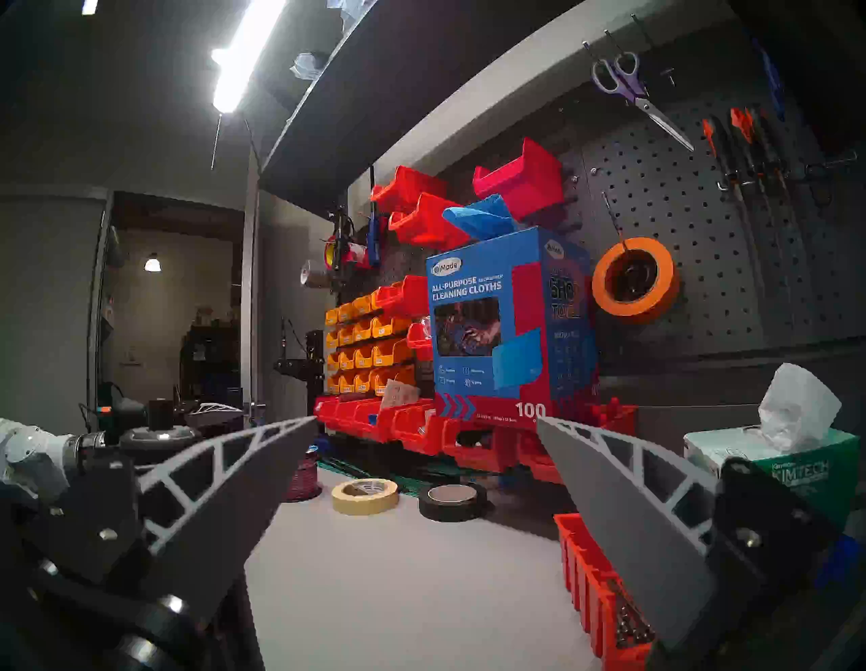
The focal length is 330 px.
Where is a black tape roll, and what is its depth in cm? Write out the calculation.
Pixel: (443, 502)
Opposite edges: (419, 505), (486, 500)
Apparent size = sqrt((486 - 419)**2 + (505 - 500)**2) = 67 px
Real size ~ 10.6 cm
Distance from the camera = focal length * real size / apparent size = 330 * 10.6 / 67 = 52.2 cm
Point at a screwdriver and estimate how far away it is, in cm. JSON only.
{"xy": [720, 143], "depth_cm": 34.6}
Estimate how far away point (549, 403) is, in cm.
36.2
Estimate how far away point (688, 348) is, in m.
0.413
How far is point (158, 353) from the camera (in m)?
3.431
